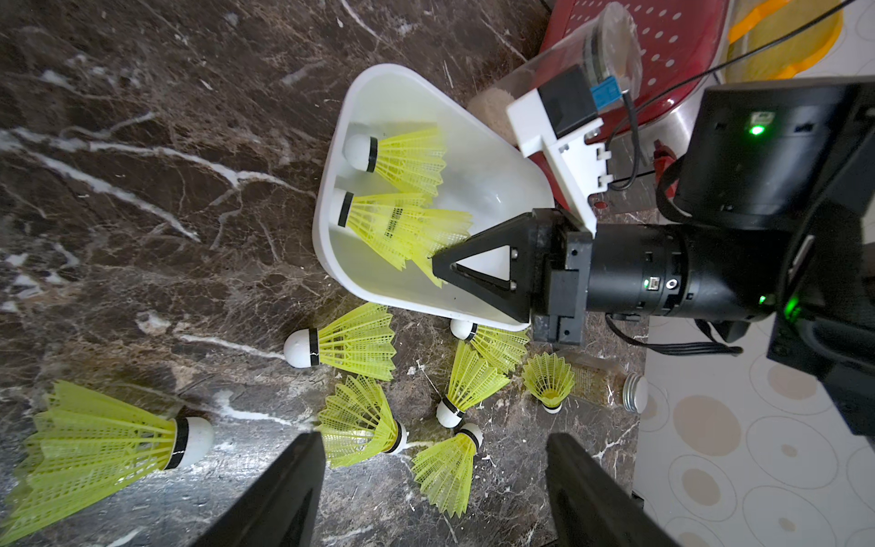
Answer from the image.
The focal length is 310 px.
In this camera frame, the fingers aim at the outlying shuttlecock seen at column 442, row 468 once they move down.
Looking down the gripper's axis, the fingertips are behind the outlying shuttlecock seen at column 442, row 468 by 12.8 centimetres.
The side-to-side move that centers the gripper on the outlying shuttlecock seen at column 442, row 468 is 1.0 centimetres right.
